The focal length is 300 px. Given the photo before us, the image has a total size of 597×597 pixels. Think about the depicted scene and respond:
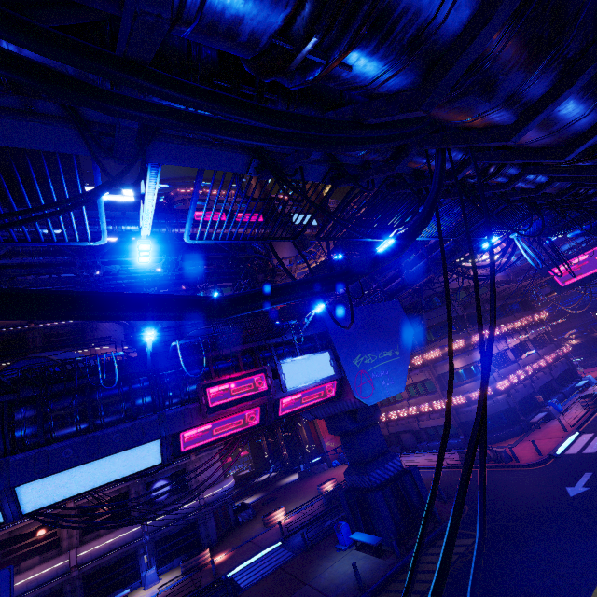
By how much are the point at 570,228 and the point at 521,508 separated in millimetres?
15612

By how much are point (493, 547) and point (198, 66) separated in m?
20.4

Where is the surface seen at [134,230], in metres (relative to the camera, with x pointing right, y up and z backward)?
(-26.98, 11.14, -49.19)

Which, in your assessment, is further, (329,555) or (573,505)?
(329,555)

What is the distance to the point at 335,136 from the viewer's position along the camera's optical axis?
2270 mm

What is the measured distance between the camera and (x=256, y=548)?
2369 cm

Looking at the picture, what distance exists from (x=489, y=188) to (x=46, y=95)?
7.45 meters

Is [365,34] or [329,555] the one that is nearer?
[365,34]

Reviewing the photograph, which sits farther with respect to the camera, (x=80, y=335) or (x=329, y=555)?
(x=80, y=335)

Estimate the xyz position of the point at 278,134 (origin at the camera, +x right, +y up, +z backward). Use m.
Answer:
(-0.13, 1.08, -1.97)

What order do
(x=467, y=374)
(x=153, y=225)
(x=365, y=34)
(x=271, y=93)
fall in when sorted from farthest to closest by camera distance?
(x=153, y=225)
(x=467, y=374)
(x=271, y=93)
(x=365, y=34)

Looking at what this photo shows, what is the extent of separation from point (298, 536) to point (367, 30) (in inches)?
1161

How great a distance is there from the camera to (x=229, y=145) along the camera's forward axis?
14.3 feet

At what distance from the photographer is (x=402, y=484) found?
1855 centimetres

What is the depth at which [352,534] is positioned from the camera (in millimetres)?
19656

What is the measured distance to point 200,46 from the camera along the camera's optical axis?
99.6 inches

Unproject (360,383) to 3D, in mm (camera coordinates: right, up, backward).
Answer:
(3695, -5084, -17781)

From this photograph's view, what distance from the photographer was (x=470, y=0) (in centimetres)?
190

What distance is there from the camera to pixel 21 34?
1.64m

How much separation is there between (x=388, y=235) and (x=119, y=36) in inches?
341

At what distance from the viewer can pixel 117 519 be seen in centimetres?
2603

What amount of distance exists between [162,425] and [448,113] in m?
14.2

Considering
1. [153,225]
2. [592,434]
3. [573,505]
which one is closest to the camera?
[573,505]
